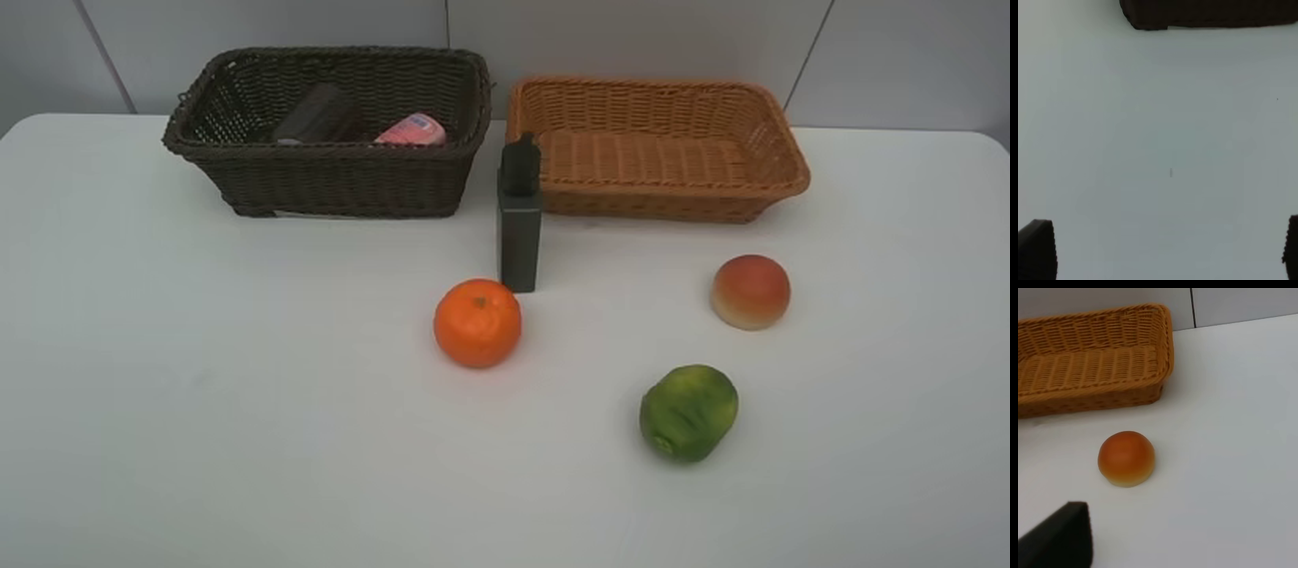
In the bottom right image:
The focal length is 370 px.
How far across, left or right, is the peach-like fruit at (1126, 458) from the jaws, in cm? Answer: 9.4 to the left
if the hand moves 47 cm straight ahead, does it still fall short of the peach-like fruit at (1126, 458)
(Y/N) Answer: N
